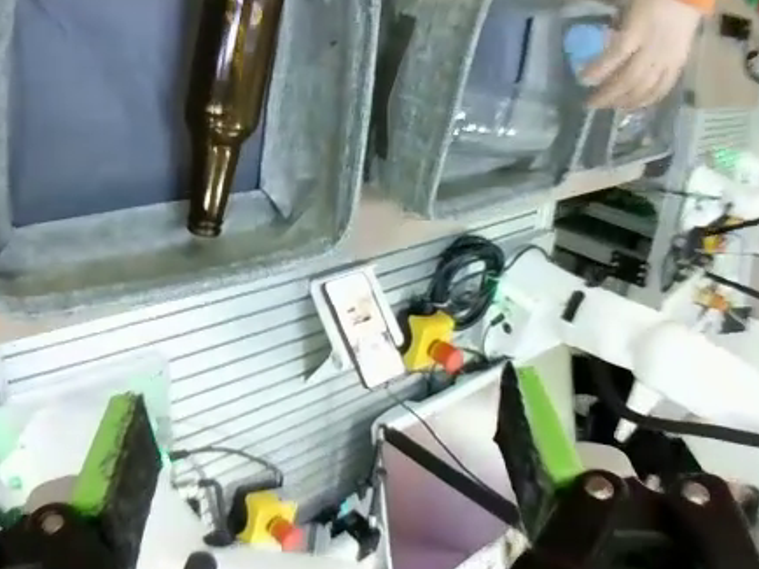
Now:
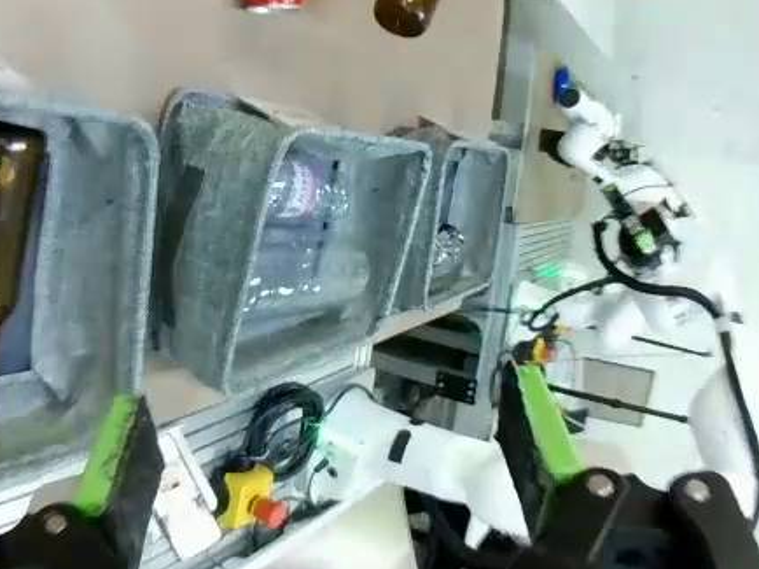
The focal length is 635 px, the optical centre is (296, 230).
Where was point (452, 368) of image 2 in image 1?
[626, 248]
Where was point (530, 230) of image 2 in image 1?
[710, 115]
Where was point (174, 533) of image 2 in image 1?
[363, 364]
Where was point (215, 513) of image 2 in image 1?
[401, 349]
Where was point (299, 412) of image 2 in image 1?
[482, 264]
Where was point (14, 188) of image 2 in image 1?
[260, 28]
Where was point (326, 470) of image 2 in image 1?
[501, 325]
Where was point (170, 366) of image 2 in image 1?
[378, 197]
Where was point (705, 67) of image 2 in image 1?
out of view
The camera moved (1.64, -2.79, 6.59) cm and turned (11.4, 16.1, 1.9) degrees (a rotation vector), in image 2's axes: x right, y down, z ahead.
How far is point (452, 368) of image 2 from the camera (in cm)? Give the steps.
In image 1: (626, 248)
Lens distortion: too large to triangulate
Depth by eye ≈ 227.6 cm
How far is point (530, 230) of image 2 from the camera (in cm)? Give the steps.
In image 1: (710, 115)
Lens distortion: too large to triangulate
Depth by eye ≈ 211.1 cm
